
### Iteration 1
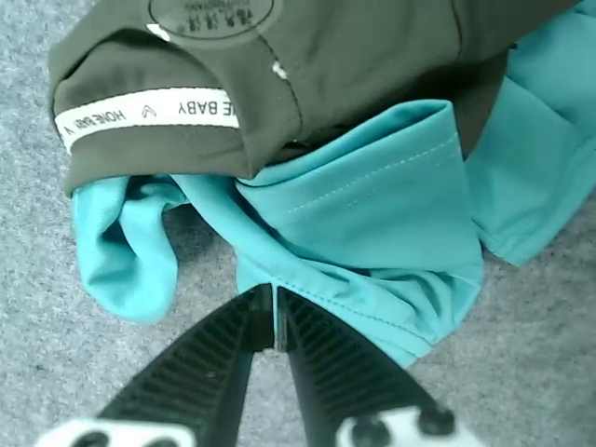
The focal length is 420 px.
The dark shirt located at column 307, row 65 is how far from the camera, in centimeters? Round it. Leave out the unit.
12
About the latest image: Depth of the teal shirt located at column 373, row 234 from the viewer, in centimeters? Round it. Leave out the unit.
15
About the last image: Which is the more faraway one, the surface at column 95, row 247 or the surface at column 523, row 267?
surface at column 523, row 267

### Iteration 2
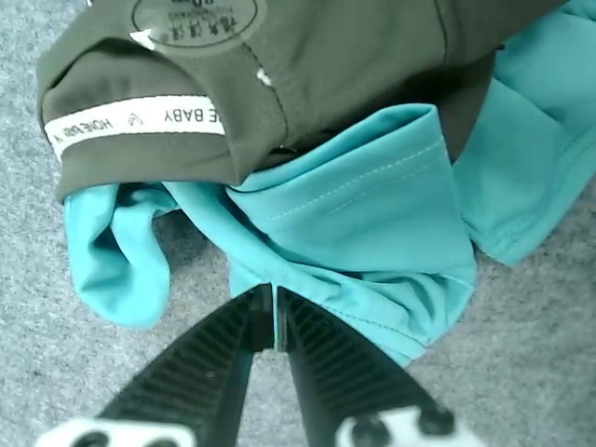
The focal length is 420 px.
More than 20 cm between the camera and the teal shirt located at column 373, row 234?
nope
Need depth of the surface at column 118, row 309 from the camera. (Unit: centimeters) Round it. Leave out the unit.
17
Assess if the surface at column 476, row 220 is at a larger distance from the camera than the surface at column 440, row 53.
yep
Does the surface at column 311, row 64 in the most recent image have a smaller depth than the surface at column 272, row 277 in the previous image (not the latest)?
yep

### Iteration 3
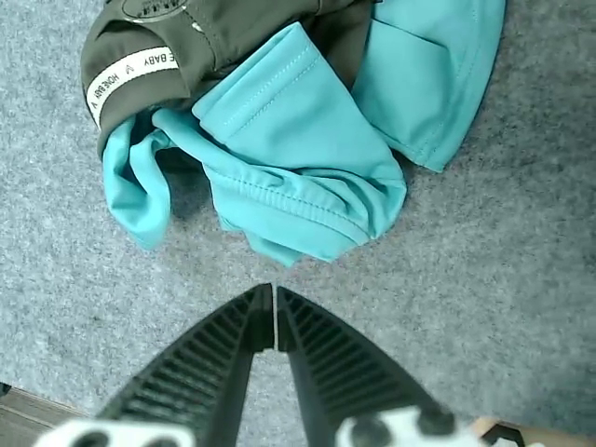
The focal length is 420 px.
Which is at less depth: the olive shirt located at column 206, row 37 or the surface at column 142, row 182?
olive shirt located at column 206, row 37
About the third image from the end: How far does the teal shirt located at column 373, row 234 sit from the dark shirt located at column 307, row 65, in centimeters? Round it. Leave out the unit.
6

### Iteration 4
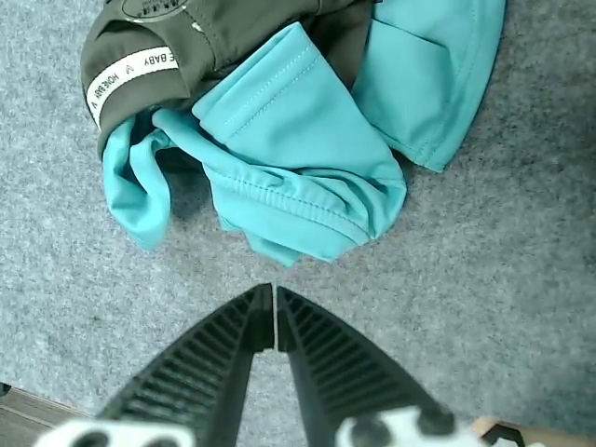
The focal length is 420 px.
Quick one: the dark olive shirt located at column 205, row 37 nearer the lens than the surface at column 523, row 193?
yep
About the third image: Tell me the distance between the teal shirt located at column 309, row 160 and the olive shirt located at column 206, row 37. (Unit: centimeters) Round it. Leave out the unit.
7
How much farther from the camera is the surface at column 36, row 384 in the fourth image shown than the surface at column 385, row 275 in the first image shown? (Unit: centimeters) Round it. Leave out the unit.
17
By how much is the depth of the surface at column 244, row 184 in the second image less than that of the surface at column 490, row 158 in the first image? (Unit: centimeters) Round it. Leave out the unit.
3
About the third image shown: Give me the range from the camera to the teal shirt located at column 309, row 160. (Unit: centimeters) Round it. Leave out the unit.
22
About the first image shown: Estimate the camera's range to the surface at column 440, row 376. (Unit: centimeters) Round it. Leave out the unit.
22
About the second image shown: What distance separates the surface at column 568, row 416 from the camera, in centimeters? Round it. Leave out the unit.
22
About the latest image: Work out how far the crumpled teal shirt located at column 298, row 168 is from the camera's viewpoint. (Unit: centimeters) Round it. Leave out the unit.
22
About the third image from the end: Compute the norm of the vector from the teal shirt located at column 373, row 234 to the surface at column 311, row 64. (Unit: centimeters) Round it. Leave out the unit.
6
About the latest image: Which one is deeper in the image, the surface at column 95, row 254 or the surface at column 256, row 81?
surface at column 95, row 254
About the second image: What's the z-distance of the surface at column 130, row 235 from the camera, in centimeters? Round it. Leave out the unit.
16
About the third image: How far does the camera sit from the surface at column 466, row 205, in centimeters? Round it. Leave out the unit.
25
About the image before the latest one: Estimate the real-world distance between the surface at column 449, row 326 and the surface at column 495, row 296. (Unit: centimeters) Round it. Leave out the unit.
3
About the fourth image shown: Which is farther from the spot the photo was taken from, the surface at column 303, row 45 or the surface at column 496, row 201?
surface at column 496, row 201
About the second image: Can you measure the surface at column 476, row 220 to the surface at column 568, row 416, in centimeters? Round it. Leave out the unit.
13
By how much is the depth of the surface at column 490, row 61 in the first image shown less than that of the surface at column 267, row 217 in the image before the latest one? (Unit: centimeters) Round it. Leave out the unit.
7
